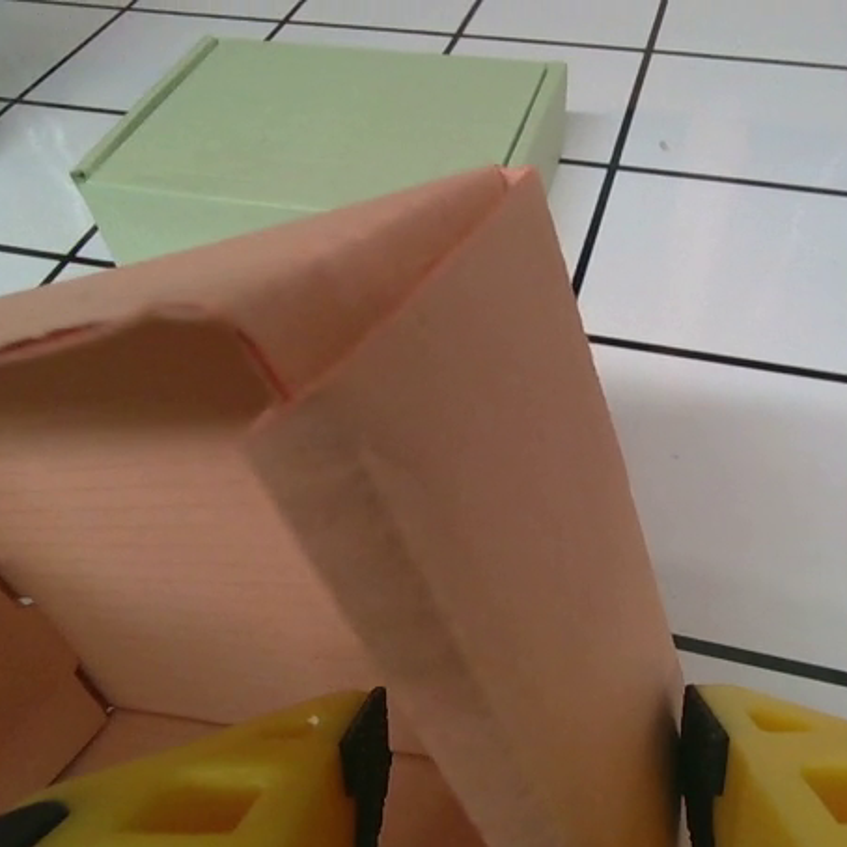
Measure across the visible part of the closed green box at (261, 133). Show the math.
Actual size ≈ 17.7 cm
Edge pixels: (76, 168), (565, 78)
Size in the image = sqrt((565 - 76)^2 + (168 - 78)^2) = 497 px
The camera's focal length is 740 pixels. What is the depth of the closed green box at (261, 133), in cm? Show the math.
Distance from the camera = focal length * actual size / size in the image = 740 * 17.7 / 497 = 26.4 cm
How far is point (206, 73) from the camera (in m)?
0.287
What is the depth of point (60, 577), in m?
0.154
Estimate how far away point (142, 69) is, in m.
0.375
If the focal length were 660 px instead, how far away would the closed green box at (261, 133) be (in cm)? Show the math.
Distance from the camera = focal length * actual size / size in the image = 660 * 17.7 / 497 = 23.5 cm
